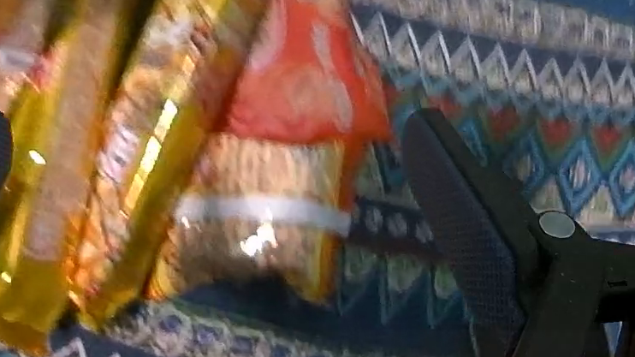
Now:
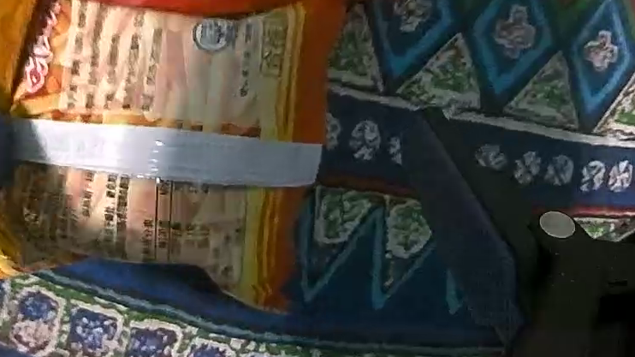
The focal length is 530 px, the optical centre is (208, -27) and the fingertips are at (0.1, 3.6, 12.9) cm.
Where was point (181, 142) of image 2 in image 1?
[283, 203]
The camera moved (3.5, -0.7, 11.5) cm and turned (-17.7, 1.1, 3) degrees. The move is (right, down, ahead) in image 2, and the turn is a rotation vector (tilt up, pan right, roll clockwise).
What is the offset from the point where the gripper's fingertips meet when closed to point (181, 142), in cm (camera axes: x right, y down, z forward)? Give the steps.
Match in image 1: (283, 203)
Lens distortion: too large to triangulate
Estimated depth ≈ 9.9 cm
Right of the camera ≈ -0.5 cm
Down from the camera ≈ 3.3 cm
Offset = (right, down, depth) - fingertips = (-0.5, 3.3, 9.9) - (0.1, 3.6, 12.9) = (-0.6, -0.3, -3.0) cm
If I closed now, would that point be between the fingertips? maybe
